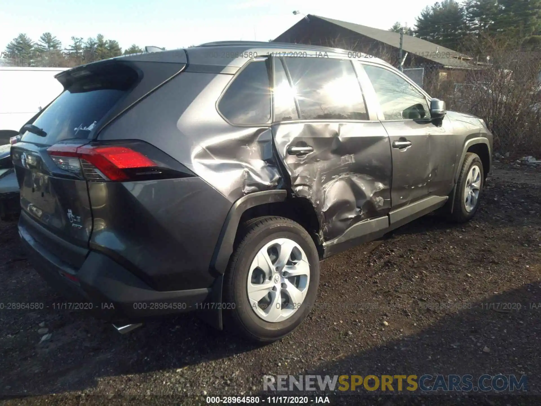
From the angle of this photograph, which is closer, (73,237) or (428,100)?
(73,237)

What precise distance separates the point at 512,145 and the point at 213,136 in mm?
8774

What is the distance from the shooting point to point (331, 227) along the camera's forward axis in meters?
3.04

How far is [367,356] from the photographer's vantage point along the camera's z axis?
2562 millimetres

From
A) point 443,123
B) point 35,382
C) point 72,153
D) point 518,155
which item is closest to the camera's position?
point 72,153

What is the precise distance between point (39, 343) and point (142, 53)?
7.07ft

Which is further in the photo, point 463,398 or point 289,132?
point 289,132

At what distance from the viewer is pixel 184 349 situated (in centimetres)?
270

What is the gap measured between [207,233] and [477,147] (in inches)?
160

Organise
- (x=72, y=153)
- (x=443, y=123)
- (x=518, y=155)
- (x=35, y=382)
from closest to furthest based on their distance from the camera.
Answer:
(x=72, y=153) → (x=35, y=382) → (x=443, y=123) → (x=518, y=155)

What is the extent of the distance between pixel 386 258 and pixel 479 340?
142 cm

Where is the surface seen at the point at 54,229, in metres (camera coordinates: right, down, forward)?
(-1.31, 0.16, 2.43)

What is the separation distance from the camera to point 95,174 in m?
2.03

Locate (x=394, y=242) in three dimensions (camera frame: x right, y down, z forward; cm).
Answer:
(137, 44, 443)

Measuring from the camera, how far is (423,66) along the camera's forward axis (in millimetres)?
14164

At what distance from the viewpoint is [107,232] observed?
82.2 inches

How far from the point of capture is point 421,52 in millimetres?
21812

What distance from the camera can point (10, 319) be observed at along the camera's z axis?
316cm

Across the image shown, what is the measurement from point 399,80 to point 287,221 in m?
2.17

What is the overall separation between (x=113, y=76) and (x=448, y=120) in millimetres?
3451

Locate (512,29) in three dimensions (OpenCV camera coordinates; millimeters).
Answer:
(19752, -14128, 32500)

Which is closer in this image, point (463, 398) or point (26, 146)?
point (463, 398)

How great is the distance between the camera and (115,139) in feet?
6.84
